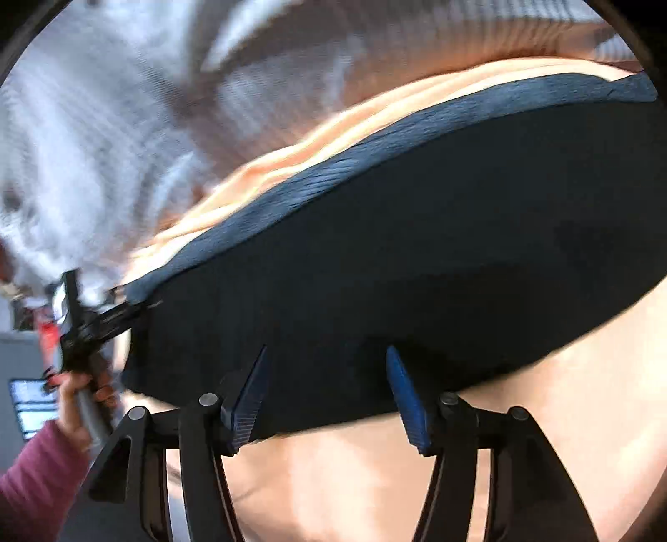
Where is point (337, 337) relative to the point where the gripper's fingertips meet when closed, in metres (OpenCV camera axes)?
(0.005, 0.000, 0.040)

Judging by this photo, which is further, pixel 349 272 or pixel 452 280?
pixel 349 272

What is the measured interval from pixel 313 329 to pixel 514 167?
7.04 inches

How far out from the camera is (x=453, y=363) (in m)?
0.130

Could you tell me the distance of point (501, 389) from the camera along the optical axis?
0.382 ft

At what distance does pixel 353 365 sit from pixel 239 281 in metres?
0.129

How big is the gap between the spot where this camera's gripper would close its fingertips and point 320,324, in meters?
0.049

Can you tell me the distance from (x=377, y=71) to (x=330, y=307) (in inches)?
7.41

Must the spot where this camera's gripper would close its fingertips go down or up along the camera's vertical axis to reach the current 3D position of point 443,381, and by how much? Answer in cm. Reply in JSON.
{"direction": "down", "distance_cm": 2.1}

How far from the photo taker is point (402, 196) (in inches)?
6.27

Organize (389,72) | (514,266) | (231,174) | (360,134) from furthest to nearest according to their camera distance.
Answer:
1. (231,174)
2. (360,134)
3. (389,72)
4. (514,266)

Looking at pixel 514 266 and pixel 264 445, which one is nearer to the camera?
pixel 514 266

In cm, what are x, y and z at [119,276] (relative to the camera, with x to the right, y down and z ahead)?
(-44.2, -1.3, 41.0)

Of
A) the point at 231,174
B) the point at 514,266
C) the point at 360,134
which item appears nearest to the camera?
the point at 514,266

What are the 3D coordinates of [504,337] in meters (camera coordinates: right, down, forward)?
(0.099, 0.031, 0.118)

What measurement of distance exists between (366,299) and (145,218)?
1.041 feet

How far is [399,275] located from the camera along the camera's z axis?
15.4cm

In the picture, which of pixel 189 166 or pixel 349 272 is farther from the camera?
pixel 189 166

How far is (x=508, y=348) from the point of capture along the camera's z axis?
0.116 meters

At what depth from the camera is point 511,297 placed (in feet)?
0.387

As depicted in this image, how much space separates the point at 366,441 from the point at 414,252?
0.134 metres

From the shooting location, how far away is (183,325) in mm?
251

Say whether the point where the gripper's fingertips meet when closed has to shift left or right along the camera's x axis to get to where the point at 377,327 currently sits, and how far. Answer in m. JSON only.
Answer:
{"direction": "right", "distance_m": 0.029}

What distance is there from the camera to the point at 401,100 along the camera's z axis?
0.171m

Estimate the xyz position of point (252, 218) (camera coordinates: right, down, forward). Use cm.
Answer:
(-6.8, -5.8, 22.0)

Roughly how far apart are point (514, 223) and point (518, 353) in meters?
0.076

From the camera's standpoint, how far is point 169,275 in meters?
0.279
